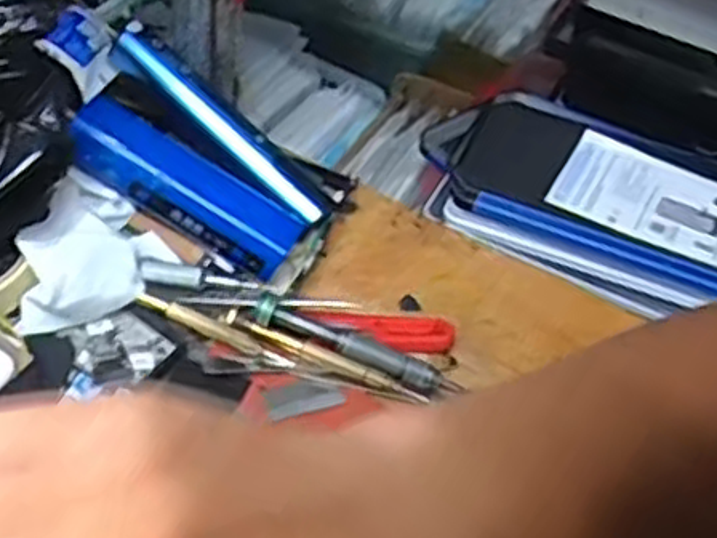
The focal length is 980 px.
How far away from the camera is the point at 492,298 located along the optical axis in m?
0.53

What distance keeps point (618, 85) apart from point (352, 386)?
0.27 meters

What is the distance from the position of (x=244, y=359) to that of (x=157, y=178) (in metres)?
0.10

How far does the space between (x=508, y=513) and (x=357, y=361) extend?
246 mm

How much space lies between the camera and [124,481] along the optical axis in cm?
18.6

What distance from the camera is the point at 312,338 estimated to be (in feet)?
1.58

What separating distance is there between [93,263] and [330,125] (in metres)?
0.33

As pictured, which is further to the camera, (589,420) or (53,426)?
(589,420)

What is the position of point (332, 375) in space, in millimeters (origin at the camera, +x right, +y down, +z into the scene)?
(-13, 52, 478)

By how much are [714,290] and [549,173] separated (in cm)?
11.2

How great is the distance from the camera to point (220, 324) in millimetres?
482

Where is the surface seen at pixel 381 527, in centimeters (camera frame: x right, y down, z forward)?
(0.5, 5.5, 21.3)

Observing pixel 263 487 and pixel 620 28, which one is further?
pixel 620 28

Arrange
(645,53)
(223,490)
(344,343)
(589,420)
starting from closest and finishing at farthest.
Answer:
(223,490), (589,420), (344,343), (645,53)

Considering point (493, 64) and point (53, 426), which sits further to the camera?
point (493, 64)

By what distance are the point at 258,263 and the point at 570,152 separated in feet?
0.68

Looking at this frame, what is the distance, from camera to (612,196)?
22.26 inches

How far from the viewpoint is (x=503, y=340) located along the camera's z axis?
51.7 cm

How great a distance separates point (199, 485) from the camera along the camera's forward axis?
0.19m

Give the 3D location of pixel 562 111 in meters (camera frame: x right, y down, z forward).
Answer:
(0.124, -0.097, 0.614)

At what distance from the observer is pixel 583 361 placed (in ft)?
0.98

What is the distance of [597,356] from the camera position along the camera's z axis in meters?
0.31

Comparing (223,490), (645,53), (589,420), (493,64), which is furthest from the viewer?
(493,64)
